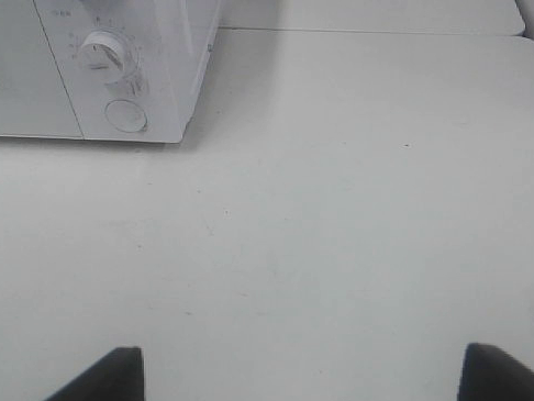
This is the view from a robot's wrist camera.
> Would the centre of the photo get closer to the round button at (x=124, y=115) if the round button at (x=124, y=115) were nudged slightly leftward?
No.
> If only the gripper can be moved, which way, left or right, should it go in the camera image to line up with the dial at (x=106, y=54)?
Left.
